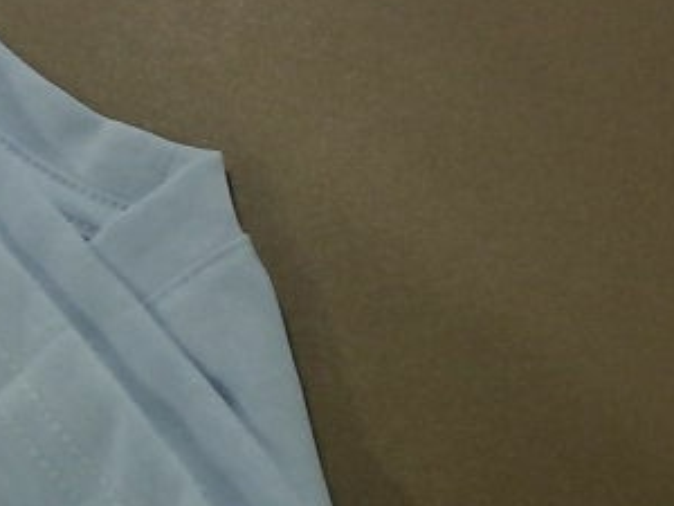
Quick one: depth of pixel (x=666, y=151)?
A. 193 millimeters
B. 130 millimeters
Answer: A
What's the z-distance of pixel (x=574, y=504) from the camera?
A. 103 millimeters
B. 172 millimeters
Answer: B
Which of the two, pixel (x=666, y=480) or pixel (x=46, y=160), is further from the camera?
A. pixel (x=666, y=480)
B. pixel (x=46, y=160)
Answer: B
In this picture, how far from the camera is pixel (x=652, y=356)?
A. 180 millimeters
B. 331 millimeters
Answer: A
